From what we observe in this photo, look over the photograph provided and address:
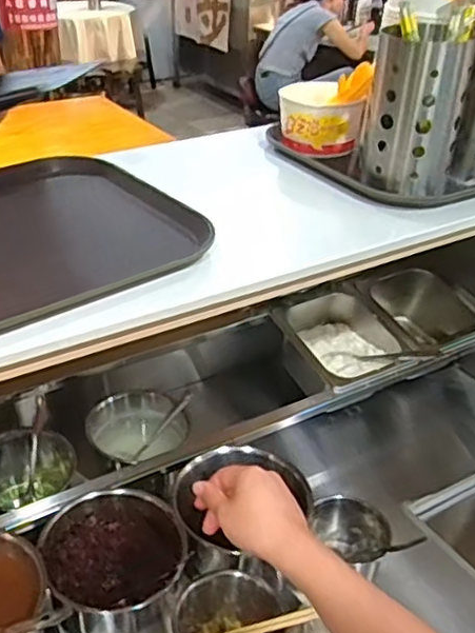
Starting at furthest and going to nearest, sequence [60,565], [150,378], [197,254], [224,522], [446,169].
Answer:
[150,378] > [446,169] > [60,565] > [197,254] > [224,522]

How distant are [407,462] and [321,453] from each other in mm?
180

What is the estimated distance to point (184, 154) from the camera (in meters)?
1.003

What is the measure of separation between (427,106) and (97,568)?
24.97 inches

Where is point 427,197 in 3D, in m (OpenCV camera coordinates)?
(0.214, -0.136, 0.799)

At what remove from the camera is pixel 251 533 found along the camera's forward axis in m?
0.541

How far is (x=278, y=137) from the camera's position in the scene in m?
0.928

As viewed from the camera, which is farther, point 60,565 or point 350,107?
point 350,107

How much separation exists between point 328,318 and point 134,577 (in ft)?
1.711

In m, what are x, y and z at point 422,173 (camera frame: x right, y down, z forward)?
(0.207, -0.162, 0.789)

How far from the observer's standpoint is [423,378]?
118.9 cm

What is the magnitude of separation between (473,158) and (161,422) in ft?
1.714

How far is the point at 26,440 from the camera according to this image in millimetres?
845

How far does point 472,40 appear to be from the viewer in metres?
0.717

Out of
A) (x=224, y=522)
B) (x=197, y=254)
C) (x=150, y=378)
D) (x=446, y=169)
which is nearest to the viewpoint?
(x=224, y=522)

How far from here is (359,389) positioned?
0.972 m

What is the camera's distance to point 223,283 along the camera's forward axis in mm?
891

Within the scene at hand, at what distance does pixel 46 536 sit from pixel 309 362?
1.497 feet

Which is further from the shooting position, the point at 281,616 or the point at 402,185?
the point at 402,185

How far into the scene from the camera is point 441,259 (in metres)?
1.156

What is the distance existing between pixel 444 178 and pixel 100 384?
0.668m

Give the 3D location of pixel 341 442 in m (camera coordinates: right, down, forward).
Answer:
(0.169, 0.208, 1.146)
